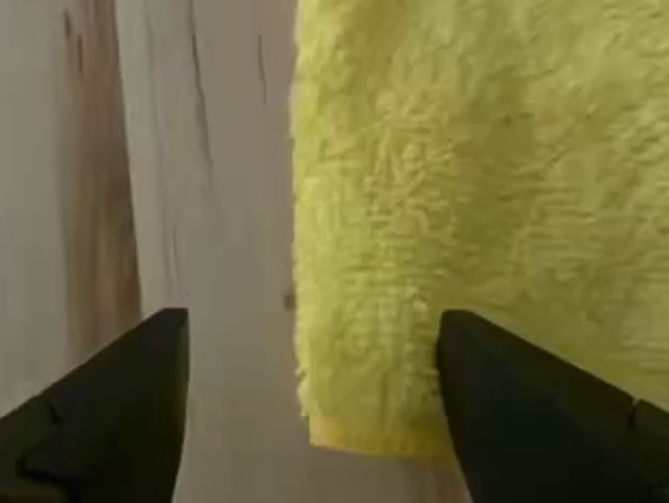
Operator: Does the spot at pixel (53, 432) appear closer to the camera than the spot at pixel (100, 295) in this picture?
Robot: Yes
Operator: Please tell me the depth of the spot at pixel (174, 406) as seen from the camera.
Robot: 9.0 centimetres
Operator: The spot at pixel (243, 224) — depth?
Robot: 14.4 centimetres
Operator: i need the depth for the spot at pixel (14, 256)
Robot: 14.9 centimetres
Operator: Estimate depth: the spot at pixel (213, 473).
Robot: 13.9 centimetres
